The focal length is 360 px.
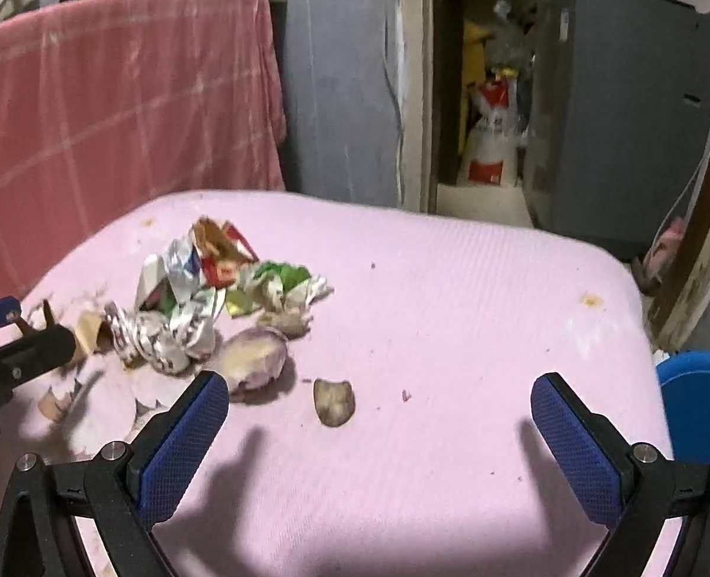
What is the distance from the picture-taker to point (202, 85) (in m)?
0.394

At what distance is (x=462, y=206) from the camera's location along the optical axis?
131.9cm

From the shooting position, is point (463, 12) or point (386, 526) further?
point (463, 12)

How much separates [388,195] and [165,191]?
0.431m

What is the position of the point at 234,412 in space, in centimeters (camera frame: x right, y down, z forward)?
(-5.2, 5.4, 14.4)

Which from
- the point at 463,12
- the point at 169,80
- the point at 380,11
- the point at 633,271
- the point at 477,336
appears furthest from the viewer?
the point at 463,12

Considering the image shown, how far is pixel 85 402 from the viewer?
0.460 ft

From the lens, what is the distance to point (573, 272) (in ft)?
0.654

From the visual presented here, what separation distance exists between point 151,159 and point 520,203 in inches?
52.01

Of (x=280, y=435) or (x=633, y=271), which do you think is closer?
(x=280, y=435)

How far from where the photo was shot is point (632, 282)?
0.202 meters

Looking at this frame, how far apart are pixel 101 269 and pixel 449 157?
1.426 meters

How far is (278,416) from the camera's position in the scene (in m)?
0.144

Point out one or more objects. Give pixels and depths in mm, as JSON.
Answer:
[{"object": "pale purple peel", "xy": [254, 356], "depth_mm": 150}, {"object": "small brown scrap", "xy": [334, 402], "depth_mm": 142}]

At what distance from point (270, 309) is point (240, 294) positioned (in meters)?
0.023

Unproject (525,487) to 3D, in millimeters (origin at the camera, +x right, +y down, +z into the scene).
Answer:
(60, 73, 107)

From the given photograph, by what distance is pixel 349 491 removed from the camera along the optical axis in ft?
0.380

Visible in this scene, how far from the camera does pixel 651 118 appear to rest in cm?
65.1
